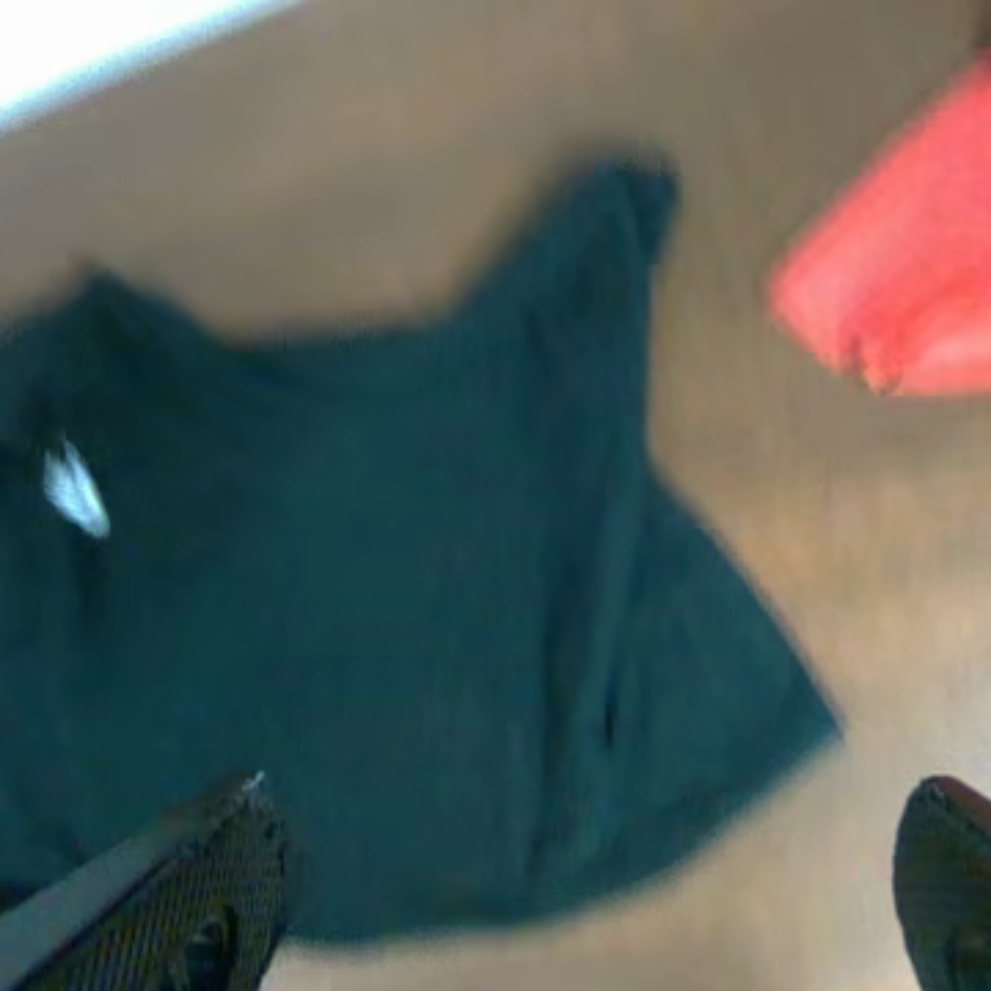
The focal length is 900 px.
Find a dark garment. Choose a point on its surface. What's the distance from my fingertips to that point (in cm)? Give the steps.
Where the fingertips would meet: pixel (584, 821), depth ≈ 9.5 cm
Dark garment: pixel (384, 595), depth ≈ 47.5 cm
Forward = object depth - fingertip depth = 47.5 - 9.5 = 38.0 cm
Right of the fingertips ≈ -10.7 cm
Down from the fingertips ≈ 2.0 cm
Total distance = √(forward² + right² + down²) = √(38.0² + (-10.7)² + 2.0²) = 39.5 cm
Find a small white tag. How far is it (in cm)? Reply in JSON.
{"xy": [72, 491], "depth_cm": 52.7}
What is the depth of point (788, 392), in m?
0.453
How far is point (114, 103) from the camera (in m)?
0.586
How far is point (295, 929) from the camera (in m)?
0.449
